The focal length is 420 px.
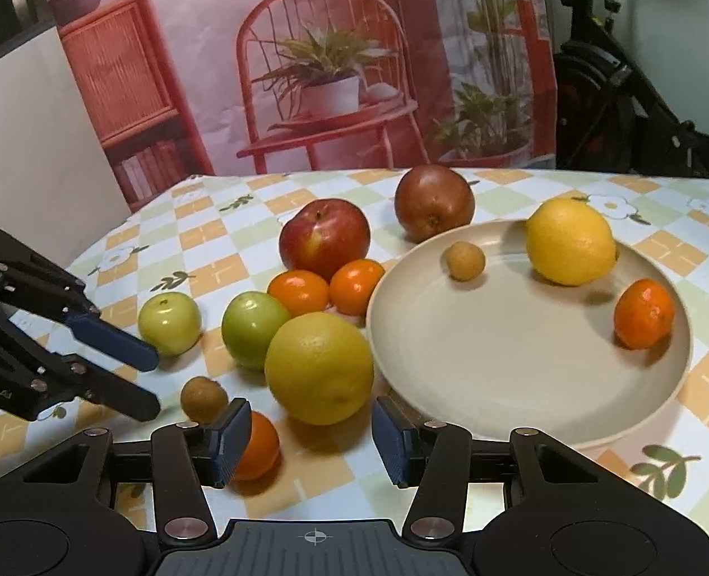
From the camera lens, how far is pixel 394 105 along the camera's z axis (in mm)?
953

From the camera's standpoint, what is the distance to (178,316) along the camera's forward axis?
0.267 meters

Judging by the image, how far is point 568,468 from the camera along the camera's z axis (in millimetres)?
72

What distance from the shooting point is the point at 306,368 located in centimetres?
18.7

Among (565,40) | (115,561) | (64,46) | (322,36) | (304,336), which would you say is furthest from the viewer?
(565,40)

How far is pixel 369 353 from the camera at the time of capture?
0.660 ft

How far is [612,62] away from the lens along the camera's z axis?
906 mm

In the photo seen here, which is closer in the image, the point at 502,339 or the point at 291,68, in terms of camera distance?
the point at 502,339

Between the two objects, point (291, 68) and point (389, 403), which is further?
point (291, 68)

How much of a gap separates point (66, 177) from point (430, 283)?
3.807ft

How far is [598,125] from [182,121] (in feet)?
3.817

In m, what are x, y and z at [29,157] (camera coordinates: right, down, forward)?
(-0.918, -0.395, 0.897)

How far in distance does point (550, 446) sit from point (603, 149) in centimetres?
134.2

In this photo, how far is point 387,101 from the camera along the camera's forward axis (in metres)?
0.941

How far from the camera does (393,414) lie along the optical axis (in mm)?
121

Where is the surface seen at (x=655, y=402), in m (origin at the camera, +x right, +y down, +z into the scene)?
(0.143, 0.050, 0.153)

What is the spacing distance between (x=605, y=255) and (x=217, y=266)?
0.325 metres

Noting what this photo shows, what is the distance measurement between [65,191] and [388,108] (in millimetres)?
934

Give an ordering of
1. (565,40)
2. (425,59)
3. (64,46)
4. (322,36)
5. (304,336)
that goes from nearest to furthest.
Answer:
(304,336)
(64,46)
(322,36)
(425,59)
(565,40)

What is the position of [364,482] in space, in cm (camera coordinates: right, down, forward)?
(0.6, 9.0, 18.1)

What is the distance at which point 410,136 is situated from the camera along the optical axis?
3.316 ft

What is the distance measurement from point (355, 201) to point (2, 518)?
0.428 m

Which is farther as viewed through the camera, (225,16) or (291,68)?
(291,68)
